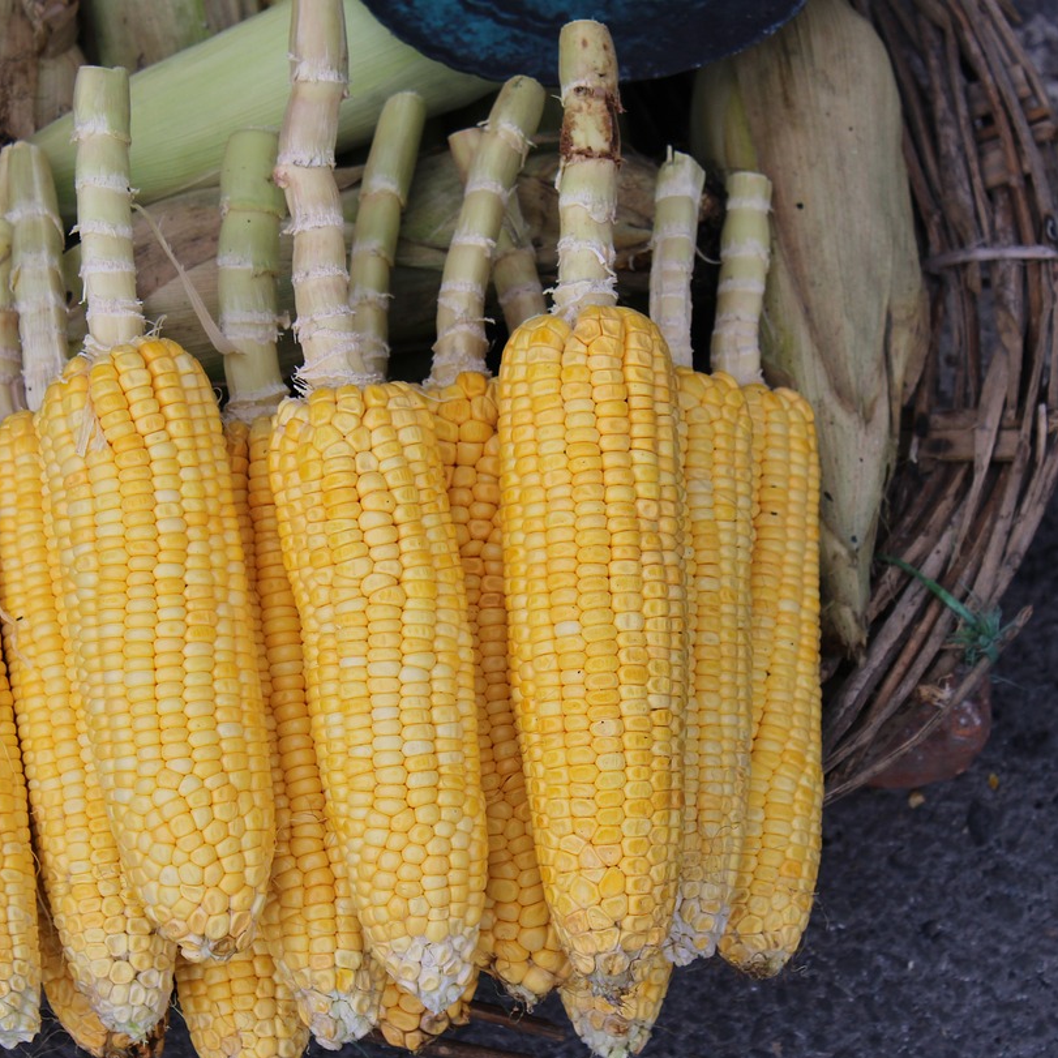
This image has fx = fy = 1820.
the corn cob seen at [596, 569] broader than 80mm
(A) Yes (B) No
B
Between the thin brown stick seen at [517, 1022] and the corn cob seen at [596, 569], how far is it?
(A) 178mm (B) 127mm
A
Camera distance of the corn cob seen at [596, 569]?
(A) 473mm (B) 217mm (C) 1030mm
A
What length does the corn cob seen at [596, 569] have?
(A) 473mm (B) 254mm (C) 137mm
B
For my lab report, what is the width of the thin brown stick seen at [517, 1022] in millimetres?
6mm
